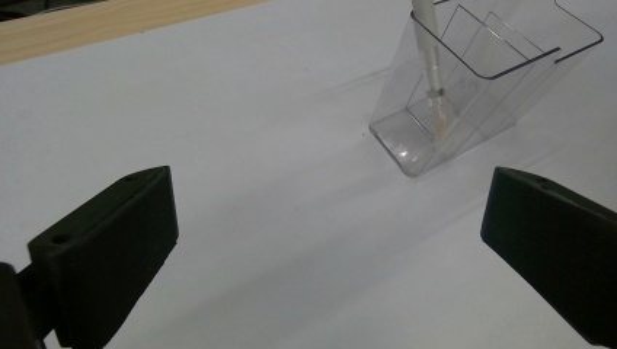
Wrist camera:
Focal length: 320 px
<question>please estimate depth for the surface at 466,80</question>
<answer>16.4 centimetres.</answer>
<question>How much deeper does the surface at 351,165 sit in the image than the surface at 131,335?</question>
<answer>6.7 centimetres.</answer>
<question>What is the distance between the surface at 259,34 and the surface at 275,42, measured point to point?</question>
<answer>2.0 centimetres.</answer>
<question>Determine whether the surface at 82,149 is positioned farther from the camera than the surface at 275,42. Yes or no?</question>
<answer>No.</answer>
<question>quick q: the surface at 320,217 farther from cam than the surface at 259,34? Yes or no?</question>
<answer>No.</answer>
